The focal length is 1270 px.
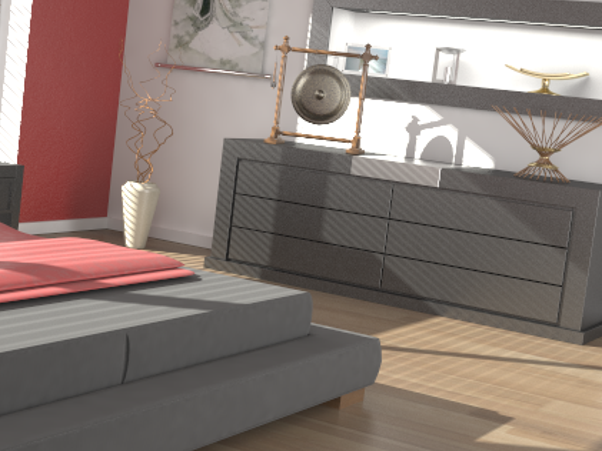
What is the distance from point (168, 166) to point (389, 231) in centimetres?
161

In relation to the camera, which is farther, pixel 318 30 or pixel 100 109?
pixel 100 109

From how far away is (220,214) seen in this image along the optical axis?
581 cm

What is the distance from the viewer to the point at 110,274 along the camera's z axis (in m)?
3.32

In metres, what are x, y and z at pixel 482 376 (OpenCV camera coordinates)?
(0.59, 0.50, 4.28)

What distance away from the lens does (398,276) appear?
5422 mm

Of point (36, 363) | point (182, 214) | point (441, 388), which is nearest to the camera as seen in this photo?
point (36, 363)

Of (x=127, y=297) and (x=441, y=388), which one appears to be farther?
(x=441, y=388)

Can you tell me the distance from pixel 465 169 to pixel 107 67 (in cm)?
212

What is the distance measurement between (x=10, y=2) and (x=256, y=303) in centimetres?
323

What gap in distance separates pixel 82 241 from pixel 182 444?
3.51 ft

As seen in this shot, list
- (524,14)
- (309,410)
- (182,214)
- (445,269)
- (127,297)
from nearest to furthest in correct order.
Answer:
1. (127,297)
2. (309,410)
3. (445,269)
4. (524,14)
5. (182,214)

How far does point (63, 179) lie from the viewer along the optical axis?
6398 mm

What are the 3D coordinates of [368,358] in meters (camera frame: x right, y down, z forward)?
(0.19, 0.38, 3.64)

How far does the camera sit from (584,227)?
16.6 ft

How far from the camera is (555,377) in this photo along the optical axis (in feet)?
14.5

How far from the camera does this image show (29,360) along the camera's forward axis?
8.24 feet

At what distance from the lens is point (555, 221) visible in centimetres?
511

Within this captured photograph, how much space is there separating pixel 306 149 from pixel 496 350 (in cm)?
137

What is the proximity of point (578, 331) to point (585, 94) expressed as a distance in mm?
1284

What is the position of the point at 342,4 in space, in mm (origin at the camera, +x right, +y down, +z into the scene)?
(195, -1054, 6074)

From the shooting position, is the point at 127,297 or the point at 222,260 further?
the point at 222,260

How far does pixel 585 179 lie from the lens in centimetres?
562
